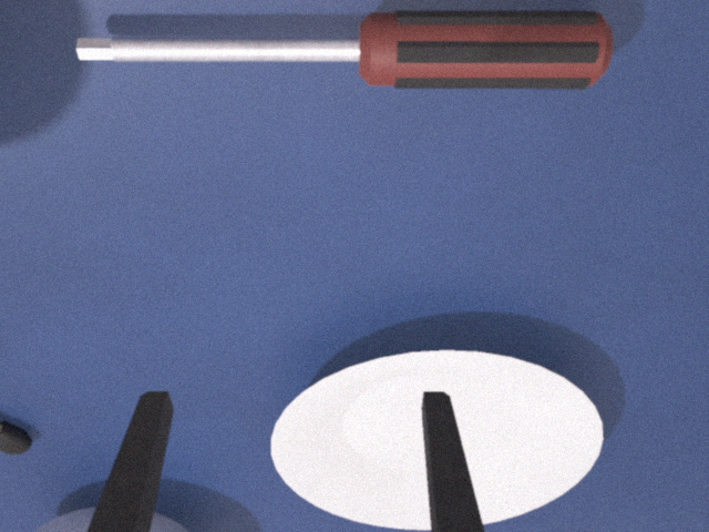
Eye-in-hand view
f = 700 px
What's the remaining forward stroke to the plate at <380, 446>? (in inches) Reply in plain English. The gripper's remaining advance to be level with the plate at <380, 446> is 4.5 in.
Is the screwdriver less than 2.8 in from the gripper's fingertips? Nope
Which one are the fingertips closer to: the point at <639, 98> or the point at <17, 396>? Reply in plain English. Of the point at <639, 98> and the point at <17, 396>, the one closer to the gripper's fingertips is the point at <639, 98>.
Give the straight-line distance between the plug and the tool tip. (in inches) Reply in plain English. From the fingertips, the distance to the plug comes to 10.7 in.
